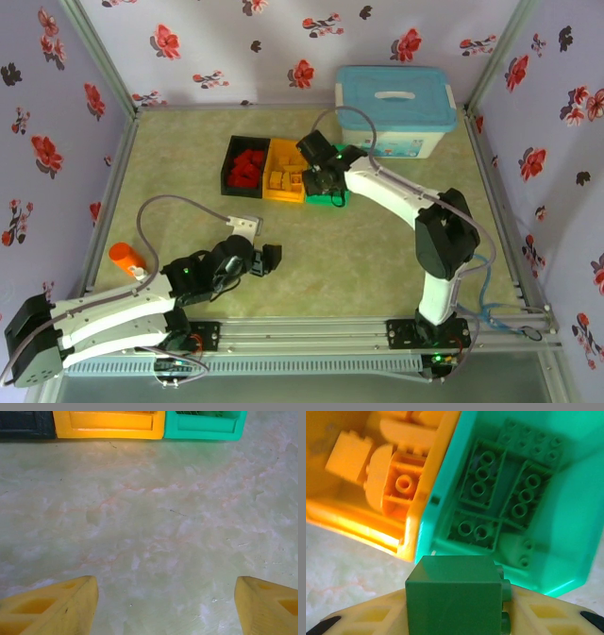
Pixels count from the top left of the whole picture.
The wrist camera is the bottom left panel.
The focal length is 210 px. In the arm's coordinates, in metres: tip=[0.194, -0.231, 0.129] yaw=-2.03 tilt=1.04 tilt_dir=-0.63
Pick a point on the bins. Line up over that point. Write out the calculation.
Bins: pixel (205, 416)
Going straight down, the gripper lands at: (130, 597)
Error right in the picture ≈ 0.070 m
Error up in the picture ≈ 0.217 m
Picture right, in the arm's axes = (cos(yaw), sin(yaw)) = (cos(-2.03), sin(-2.03)) = (-0.443, -0.896)
Picture up, in the arm's axes = (-sin(yaw), cos(yaw)) = (0.896, -0.443)
Move = error right × picture right + error up × picture up = 0.070 × (-0.443, -0.896) + 0.217 × (0.896, -0.443) = (0.163, -0.159) m
New position = tip + move = (0.194, -0.231) + (0.163, -0.159) = (0.357, -0.390) m
Length of the move = √(0.163² + (-0.159)²) = 0.228 m
Lined up to begin with (within 0.02 m)? 0.228 ≥ 0.02, so no
